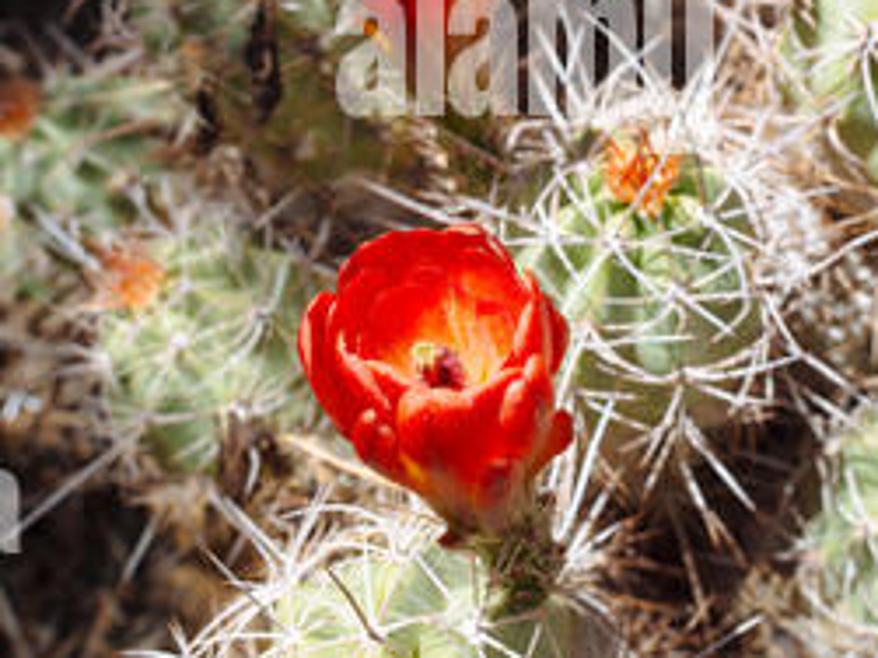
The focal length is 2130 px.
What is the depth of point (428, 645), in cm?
34.6
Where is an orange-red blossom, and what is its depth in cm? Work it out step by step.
Location: (442, 372)
Opposite edges: (376, 239), (519, 523)
Span in pixels = √((519 − 376)² + (523 − 239)²) = 318 px
True span ≈ 4.9 cm
Distance from the camera = focal length × true span / span in pixels = 2130 × 4.9 / 318 = 32.8 cm
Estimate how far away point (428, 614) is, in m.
0.350
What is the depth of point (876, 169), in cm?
40.3
